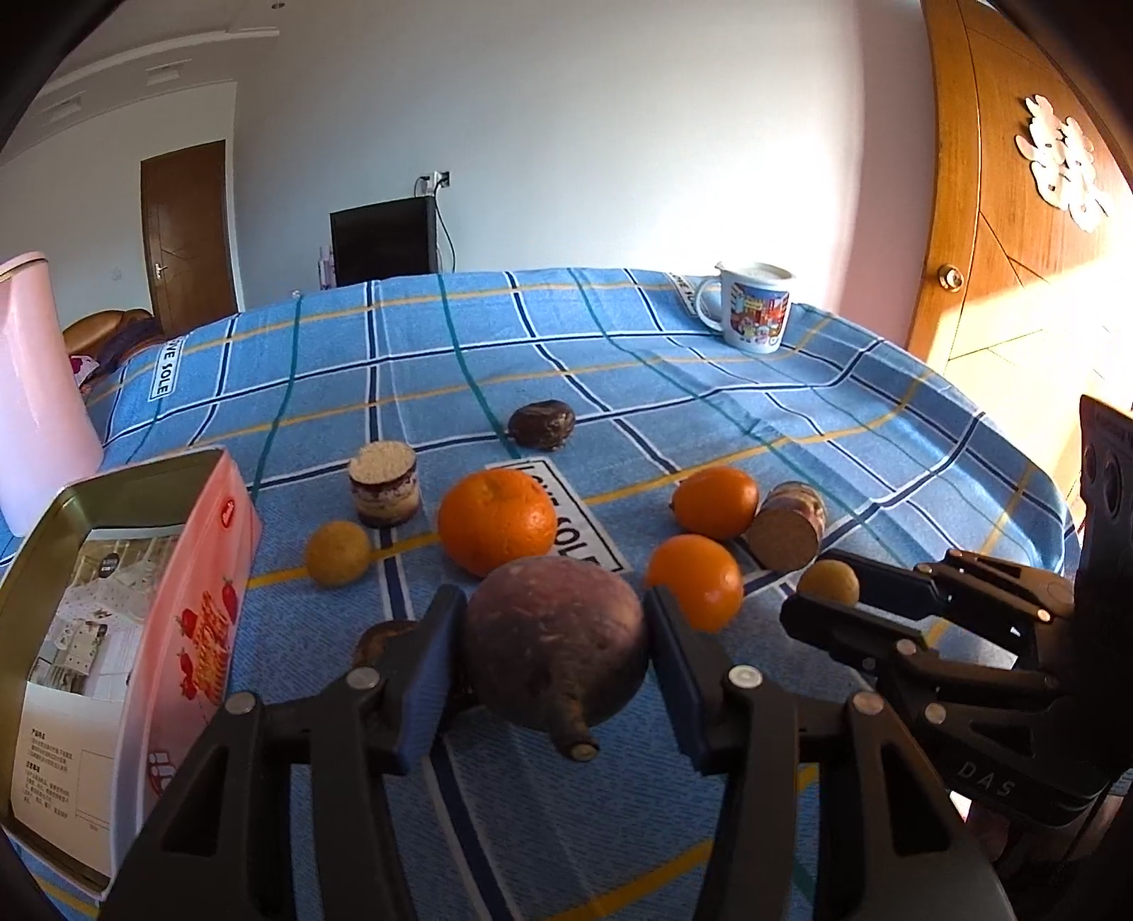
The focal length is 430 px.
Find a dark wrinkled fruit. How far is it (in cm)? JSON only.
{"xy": [542, 424], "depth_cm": 24.1}
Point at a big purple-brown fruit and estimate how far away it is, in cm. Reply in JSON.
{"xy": [556, 642], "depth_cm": 9.1}
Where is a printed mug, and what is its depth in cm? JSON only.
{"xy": [753, 306], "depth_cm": 41.9}
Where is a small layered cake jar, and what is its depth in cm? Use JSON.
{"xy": [385, 483], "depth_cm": 18.1}
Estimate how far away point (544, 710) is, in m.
0.088
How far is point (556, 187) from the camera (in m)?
1.202
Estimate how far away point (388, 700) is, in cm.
7.2
